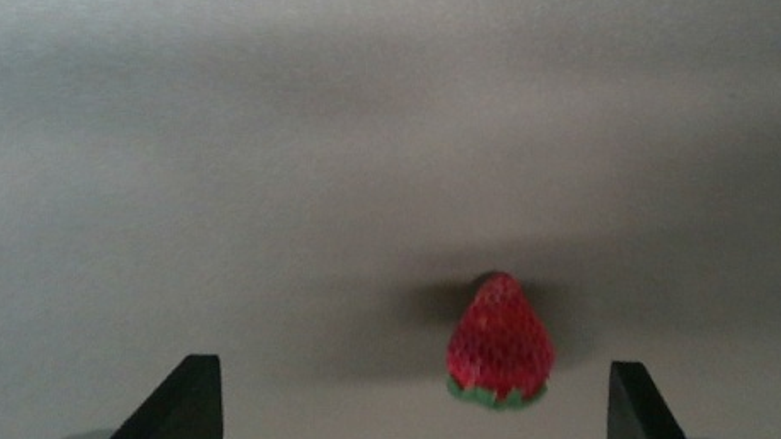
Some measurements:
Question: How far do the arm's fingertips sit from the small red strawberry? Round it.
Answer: 1 in

